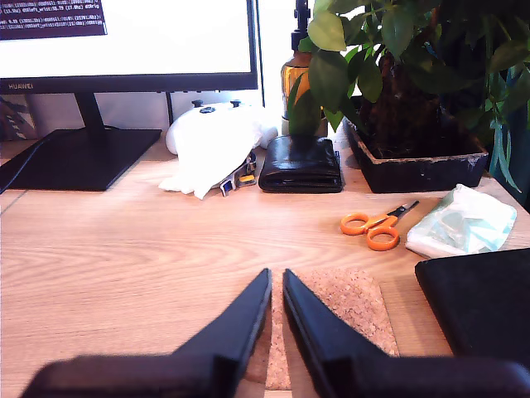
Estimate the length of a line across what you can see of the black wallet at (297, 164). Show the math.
Real size ≈ 9.0 cm
Edges: (263, 163), (340, 166)
Size in pixels = √((340 − 263)² + (166 − 163)²) = 77 px
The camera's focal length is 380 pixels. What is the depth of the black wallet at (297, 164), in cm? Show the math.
Distance from the camera = focal length × real size ÷ size in pixels = 380 × 9.0 ÷ 77 = 44.4 cm
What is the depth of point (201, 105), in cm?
58.0
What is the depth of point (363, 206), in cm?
39.5
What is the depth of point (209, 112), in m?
0.55
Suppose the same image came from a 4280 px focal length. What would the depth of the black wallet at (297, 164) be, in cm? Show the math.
Distance from the camera = focal length × real size ÷ size in pixels = 4280 × 9.0 ÷ 77 = 500.3 cm
